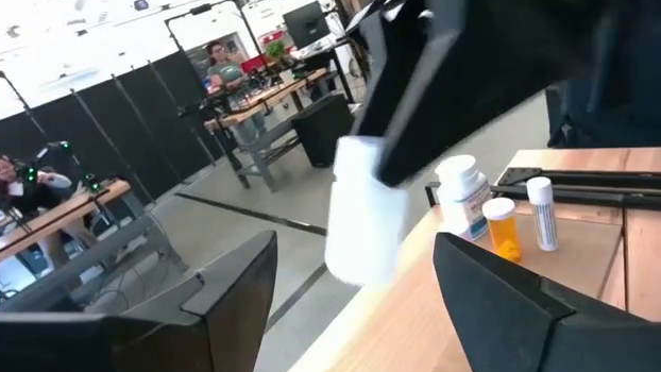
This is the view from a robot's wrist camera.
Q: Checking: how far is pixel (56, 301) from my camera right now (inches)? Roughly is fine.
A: 87 in.
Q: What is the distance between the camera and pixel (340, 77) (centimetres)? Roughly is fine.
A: 370 cm.
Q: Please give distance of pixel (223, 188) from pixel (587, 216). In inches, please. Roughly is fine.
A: 162 in.
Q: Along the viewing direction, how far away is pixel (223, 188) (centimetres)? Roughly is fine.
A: 427 cm.
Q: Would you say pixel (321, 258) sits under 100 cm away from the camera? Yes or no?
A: No.
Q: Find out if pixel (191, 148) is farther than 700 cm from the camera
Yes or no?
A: No.
